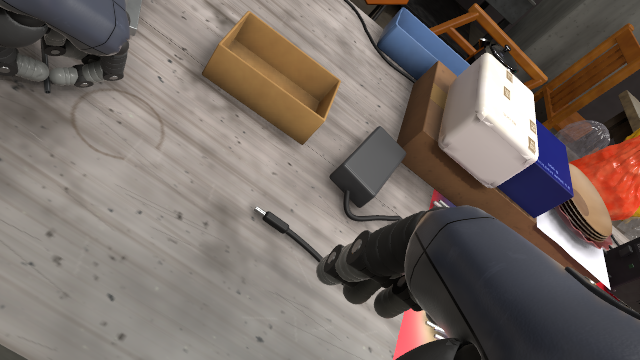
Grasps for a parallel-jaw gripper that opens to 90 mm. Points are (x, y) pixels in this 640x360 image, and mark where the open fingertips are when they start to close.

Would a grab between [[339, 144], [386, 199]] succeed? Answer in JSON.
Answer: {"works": true}

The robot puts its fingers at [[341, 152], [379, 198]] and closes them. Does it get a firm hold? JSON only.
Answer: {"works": true}

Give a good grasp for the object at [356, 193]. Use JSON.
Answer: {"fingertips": [[340, 150], [383, 195]]}

